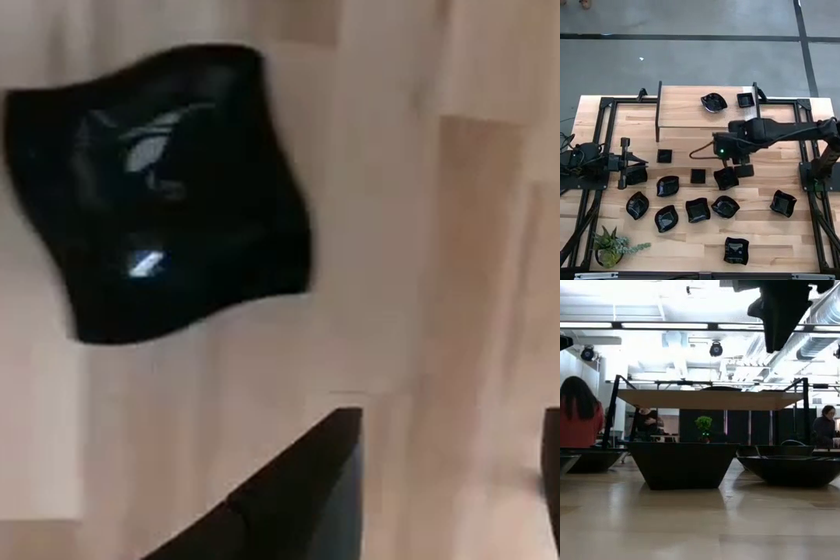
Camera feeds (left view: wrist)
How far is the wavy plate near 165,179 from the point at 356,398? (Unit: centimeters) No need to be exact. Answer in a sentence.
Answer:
That's roughly 12 centimetres.
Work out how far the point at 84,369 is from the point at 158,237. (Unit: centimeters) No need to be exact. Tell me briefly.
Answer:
7 centimetres or so.
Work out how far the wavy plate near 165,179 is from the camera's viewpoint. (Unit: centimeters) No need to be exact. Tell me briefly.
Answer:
25 centimetres or so.
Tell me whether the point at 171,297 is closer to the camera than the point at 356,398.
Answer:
Yes.
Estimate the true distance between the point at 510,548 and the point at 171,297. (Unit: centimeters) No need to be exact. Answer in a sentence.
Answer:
The distance is about 21 centimetres.
